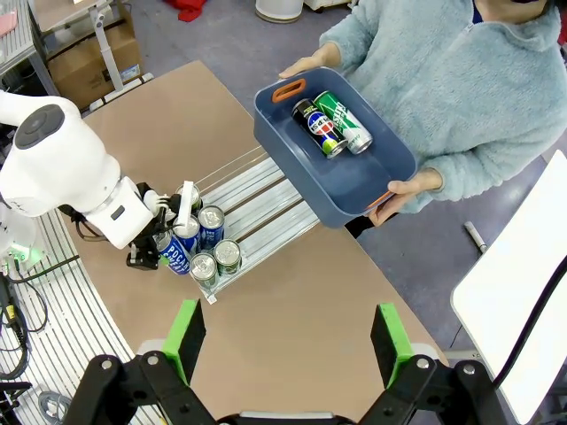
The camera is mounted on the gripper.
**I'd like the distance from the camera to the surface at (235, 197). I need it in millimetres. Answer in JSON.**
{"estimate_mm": 785}

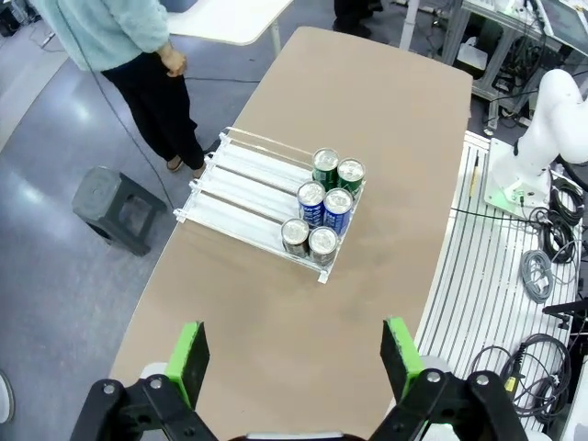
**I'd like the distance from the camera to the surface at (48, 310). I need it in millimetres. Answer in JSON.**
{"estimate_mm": 1581}

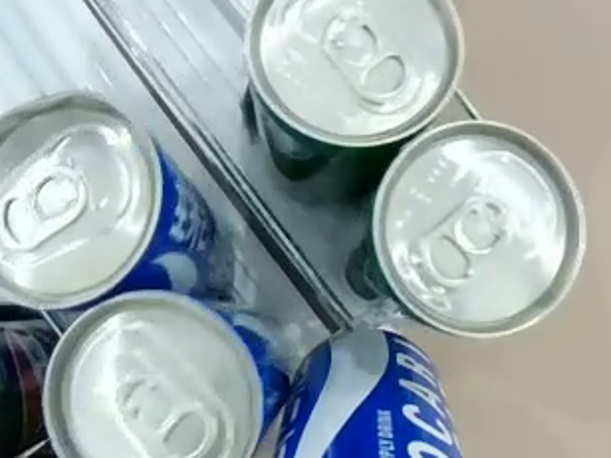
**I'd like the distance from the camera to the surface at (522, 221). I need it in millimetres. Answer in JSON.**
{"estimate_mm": 165}

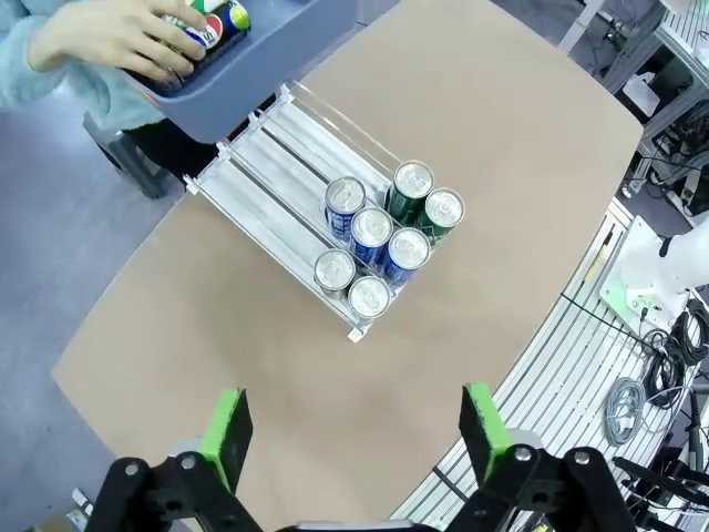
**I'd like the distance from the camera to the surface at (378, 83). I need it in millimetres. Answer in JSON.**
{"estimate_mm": 678}

